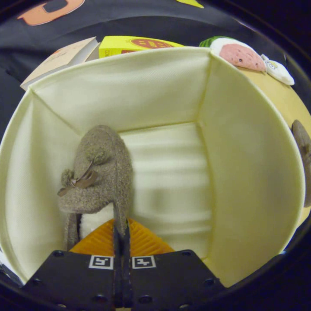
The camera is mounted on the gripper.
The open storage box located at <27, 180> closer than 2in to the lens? nope
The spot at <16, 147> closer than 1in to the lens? nope
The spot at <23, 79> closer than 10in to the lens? nope
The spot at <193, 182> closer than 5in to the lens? nope
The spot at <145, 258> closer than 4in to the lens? yep
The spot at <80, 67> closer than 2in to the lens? nope
